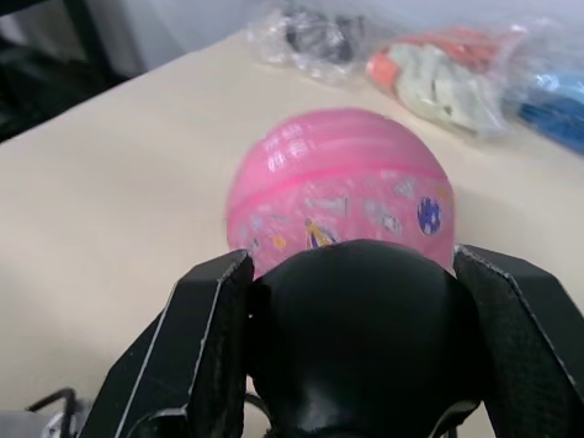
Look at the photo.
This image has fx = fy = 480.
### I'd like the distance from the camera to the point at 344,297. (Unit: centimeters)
About 8.2 centimeters from the camera.

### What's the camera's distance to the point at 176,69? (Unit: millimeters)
Somewhere near 849 millimeters.

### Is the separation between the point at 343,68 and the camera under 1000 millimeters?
Yep.

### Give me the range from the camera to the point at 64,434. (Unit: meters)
Roughly 0.267 meters from the viewpoint.

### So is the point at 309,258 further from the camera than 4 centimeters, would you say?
Yep.

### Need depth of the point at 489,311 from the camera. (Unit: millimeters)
It's 79 millimeters away.

